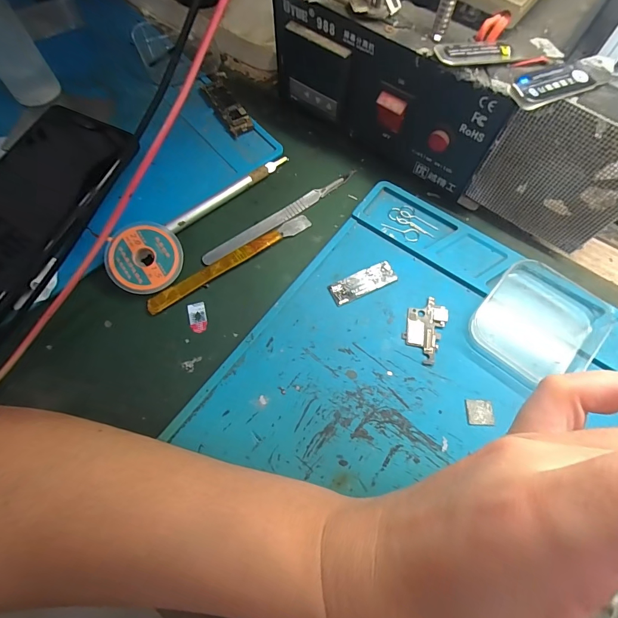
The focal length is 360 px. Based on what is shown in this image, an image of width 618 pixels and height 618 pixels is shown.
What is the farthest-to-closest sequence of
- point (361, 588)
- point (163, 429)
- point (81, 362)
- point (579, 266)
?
point (579, 266)
point (81, 362)
point (163, 429)
point (361, 588)

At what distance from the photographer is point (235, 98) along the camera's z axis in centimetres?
28.3

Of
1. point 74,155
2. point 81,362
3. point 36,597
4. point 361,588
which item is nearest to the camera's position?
point 361,588

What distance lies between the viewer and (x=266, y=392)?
202mm

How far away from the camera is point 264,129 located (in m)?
0.28

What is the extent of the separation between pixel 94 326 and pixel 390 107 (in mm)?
227

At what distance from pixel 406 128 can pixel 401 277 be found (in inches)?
3.78

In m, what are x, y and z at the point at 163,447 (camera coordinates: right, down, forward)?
(-0.067, 0.064, 0.164)

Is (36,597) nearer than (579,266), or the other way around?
(36,597)

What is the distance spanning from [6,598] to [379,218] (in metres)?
0.27

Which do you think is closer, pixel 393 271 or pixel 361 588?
pixel 361 588

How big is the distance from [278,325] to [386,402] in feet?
0.25

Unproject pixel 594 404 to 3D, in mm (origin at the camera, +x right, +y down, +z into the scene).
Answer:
(100, 33, 125)

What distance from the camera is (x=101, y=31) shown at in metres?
0.31

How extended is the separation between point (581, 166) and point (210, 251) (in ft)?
0.72

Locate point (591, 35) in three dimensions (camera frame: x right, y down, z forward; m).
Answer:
(0.242, -0.234, 0.305)

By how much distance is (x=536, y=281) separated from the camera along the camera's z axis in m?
0.22

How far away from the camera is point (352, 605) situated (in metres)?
0.11

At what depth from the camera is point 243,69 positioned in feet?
1.02

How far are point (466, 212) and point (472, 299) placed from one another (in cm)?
7.0

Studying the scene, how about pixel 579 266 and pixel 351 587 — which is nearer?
pixel 351 587

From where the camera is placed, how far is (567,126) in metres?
0.18

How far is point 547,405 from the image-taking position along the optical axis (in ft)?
0.43
